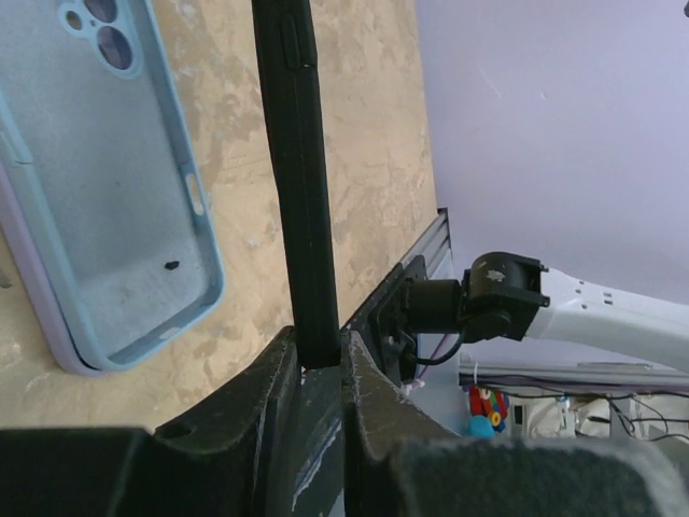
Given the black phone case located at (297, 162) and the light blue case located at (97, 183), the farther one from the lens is the light blue case.
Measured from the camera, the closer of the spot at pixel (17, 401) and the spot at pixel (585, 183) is the spot at pixel (17, 401).
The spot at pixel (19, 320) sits six inches from the camera.
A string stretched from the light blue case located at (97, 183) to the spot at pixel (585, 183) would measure twenty-eight inches.
